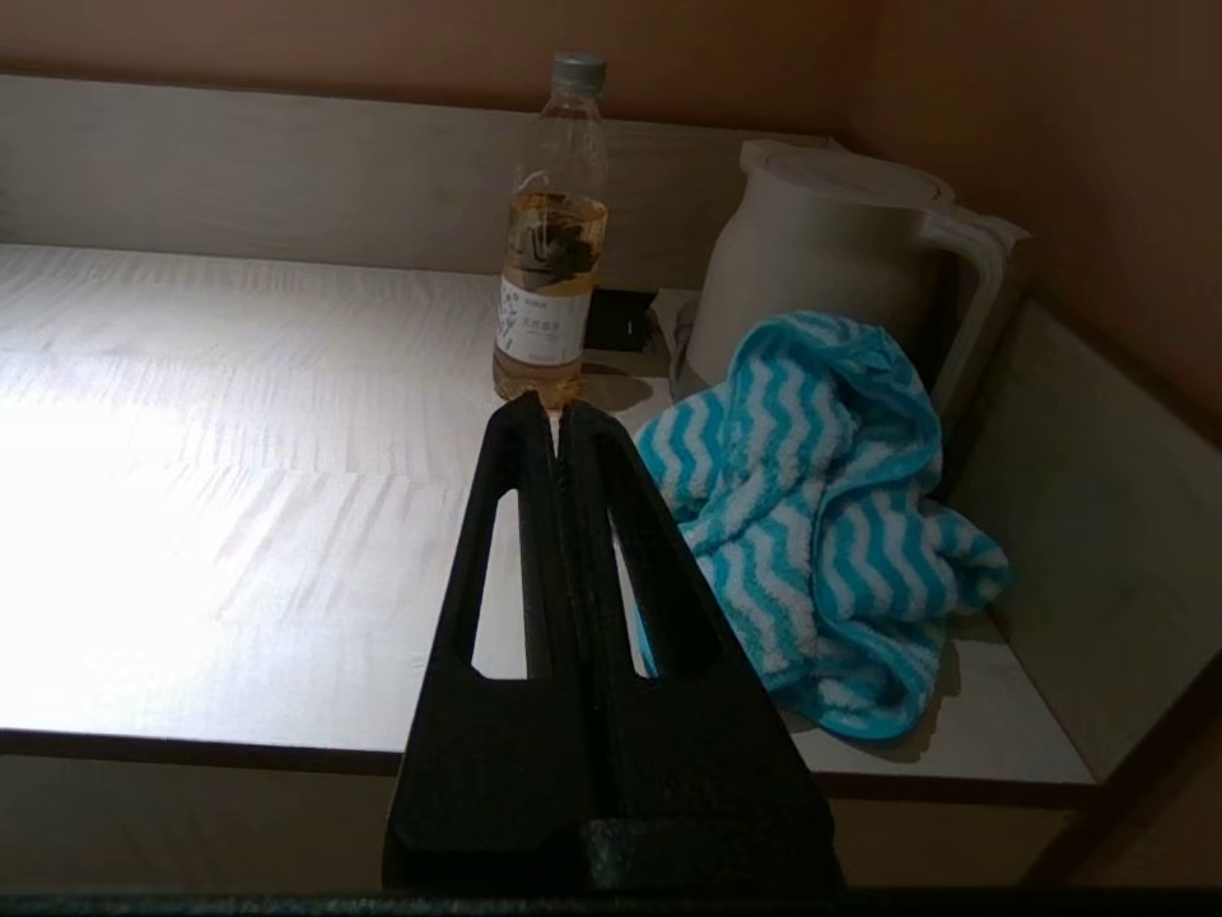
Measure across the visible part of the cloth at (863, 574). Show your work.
Real span ≈ 19.9 cm
Endpoints: (741, 343), (929, 699)
Span in pixels = sqrt((929 - 741)^2 + (699 - 343)^2) = 403 px
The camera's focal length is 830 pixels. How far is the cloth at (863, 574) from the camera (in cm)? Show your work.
Depth = focal length * real span / span in pixels = 830 * 19.9 / 403 = 41.0 cm
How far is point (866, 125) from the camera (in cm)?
68.9
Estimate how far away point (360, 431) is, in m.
0.575
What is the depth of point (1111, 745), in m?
0.375
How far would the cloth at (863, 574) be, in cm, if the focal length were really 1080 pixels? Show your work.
Depth = focal length * real span / span in pixels = 1080 * 19.9 / 403 = 53.3 cm
